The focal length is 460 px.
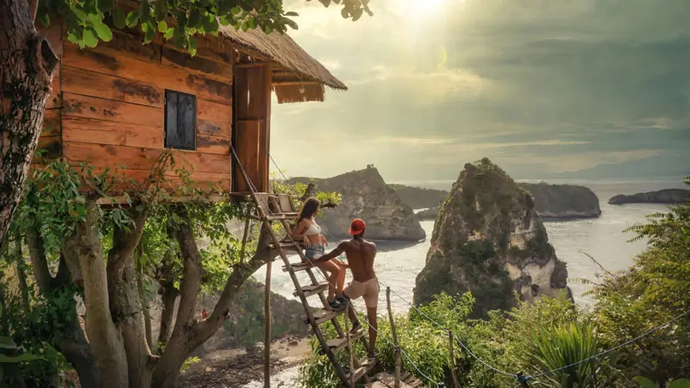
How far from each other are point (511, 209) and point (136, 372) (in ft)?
142

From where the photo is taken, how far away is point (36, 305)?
816 cm

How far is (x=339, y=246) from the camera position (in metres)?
7.00

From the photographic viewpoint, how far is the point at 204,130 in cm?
834

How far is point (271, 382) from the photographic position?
22.3 m

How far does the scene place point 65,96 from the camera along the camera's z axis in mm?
6391

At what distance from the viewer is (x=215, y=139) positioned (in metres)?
8.55

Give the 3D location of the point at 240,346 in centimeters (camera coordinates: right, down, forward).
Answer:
(-653, 948, 2848)

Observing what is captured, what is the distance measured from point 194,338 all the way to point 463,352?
6.30 metres

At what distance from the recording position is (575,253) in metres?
67.2

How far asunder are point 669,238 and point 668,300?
2.23 metres

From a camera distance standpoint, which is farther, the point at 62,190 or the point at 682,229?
the point at 682,229

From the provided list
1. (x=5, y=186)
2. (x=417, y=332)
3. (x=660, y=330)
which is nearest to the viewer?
(x=5, y=186)

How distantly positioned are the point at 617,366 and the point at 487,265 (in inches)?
1502

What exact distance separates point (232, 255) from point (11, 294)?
4.58 meters

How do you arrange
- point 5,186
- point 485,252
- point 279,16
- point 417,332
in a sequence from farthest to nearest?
point 485,252 > point 417,332 > point 279,16 > point 5,186

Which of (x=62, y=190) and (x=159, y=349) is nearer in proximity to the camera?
(x=62, y=190)

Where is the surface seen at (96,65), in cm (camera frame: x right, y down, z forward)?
(-367, -190, 674)

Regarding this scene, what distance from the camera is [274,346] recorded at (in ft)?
97.5

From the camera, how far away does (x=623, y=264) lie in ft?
186

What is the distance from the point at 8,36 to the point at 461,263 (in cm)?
4391

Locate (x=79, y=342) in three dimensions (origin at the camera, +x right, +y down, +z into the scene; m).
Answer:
(-4.91, 2.76, 8.47)

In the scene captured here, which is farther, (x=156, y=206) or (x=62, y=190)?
(x=156, y=206)
